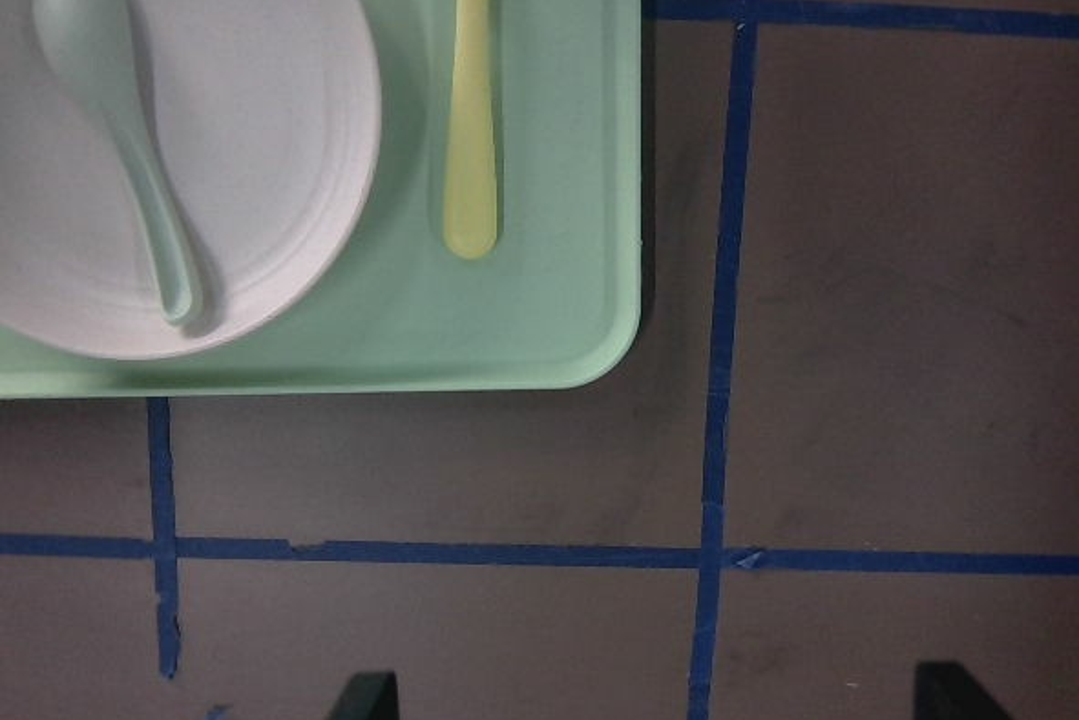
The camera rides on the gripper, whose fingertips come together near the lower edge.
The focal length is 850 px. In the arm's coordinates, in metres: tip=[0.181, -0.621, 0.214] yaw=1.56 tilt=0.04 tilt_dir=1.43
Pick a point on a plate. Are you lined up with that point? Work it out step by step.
Plate: pixel (258, 59)
Spot straight below the gripper: (599, 459)
Gap right in the image ~ -0.133 m
Gap up in the image ~ 0.169 m
Image right, in the arm's axes = (cos(yaw), sin(yaw)) = (cos(1.56), sin(1.56)) = (0.011, 1.000)
Image up, in the arm's axes = (-sin(yaw), cos(yaw)) = (-1.000, 0.011)
Move = gap right * image right + gap up * image up = -0.133 * (0.011, 1.000) + 0.169 * (-1.000, 0.011) = (-0.170, -0.131) m
Goal = tip + move = (0.181, -0.621) + (-0.170, -0.131) = (0.011, -0.752) m
Distance to move = sqrt((-0.170)**2 + (-0.131)**2) = 0.215 m
Lined up (within 0.02 m)? 0.215 >= 0.02, so no
